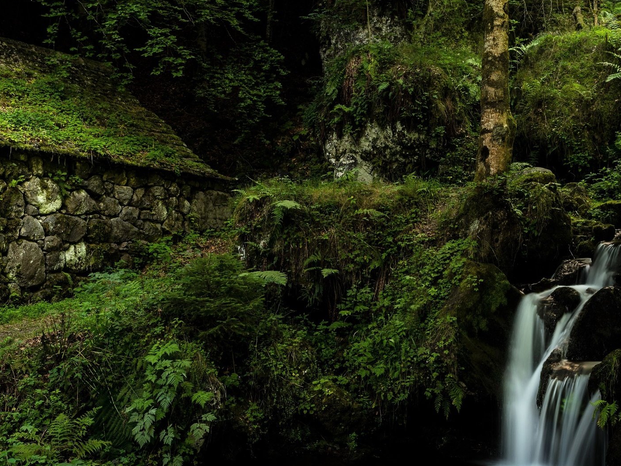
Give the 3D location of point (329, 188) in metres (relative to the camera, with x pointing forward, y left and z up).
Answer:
(8.68, -0.26, 0.66)

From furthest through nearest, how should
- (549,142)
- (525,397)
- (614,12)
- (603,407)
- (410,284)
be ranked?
(614,12) > (549,142) > (410,284) > (525,397) > (603,407)

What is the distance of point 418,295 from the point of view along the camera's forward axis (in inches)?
273

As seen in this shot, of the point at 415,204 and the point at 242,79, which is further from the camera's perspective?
the point at 242,79

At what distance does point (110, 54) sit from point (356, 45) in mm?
6639

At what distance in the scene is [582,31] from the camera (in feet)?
37.7

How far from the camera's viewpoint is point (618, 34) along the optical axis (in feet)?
35.7

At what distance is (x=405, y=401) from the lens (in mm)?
6266

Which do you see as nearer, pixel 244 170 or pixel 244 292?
pixel 244 292

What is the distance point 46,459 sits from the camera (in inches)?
182

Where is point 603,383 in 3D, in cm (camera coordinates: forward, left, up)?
(527, -251, -130)

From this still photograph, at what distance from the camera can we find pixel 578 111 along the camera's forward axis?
33.4 ft

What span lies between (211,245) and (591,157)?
690cm

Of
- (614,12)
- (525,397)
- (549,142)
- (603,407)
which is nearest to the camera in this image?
(603,407)

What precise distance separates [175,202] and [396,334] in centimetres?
688

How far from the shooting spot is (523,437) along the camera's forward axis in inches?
232

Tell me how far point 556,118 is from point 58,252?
8.84 metres

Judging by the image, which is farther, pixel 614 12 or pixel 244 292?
pixel 614 12

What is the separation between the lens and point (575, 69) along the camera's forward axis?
35.3ft

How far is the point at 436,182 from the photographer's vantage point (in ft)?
30.9

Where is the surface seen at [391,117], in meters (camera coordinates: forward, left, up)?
(10.91, -1.46, 2.12)

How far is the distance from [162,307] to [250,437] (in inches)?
71.0

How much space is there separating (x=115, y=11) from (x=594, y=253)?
10.0 metres
